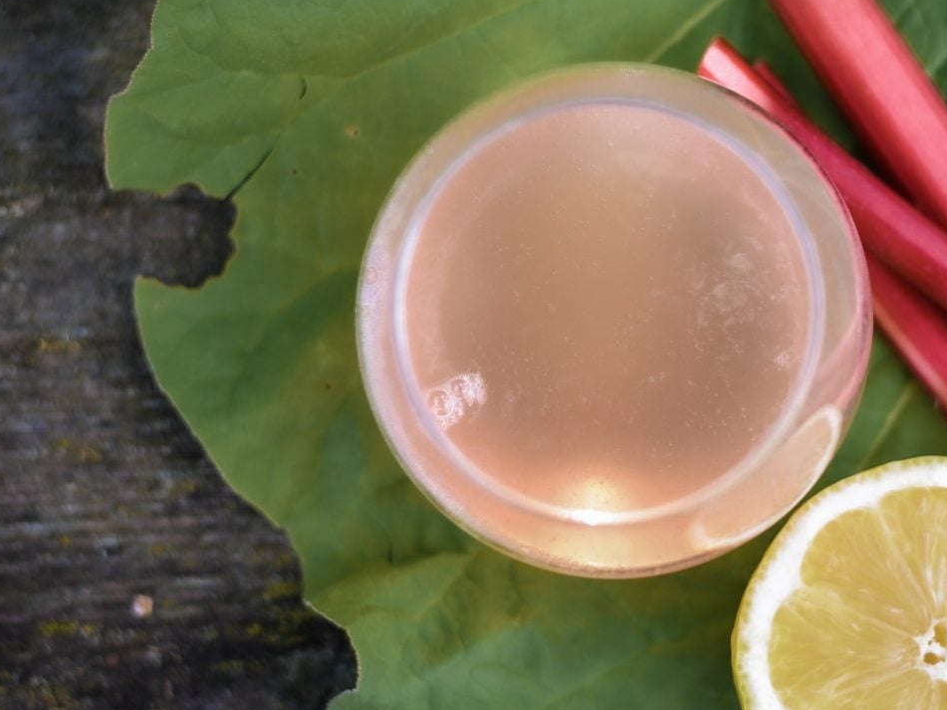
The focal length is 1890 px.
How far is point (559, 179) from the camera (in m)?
0.277
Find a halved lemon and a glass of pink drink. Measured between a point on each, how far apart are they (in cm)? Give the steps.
Halved lemon: pixel (934, 657), depth ≈ 29.8 cm
Glass of pink drink: pixel (614, 321), depth ≈ 27.5 cm
Difference across the image ≈ 7.2 cm
Depth difference = 29.8 - 27.5 = 2.3 cm
Straight-line distance = sqrt(difference across the image^2 + depth difference^2) = sqrt(7.2^2 + 2.3^2) = 7.6 cm
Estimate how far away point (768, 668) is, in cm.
29.7
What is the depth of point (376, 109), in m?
0.310
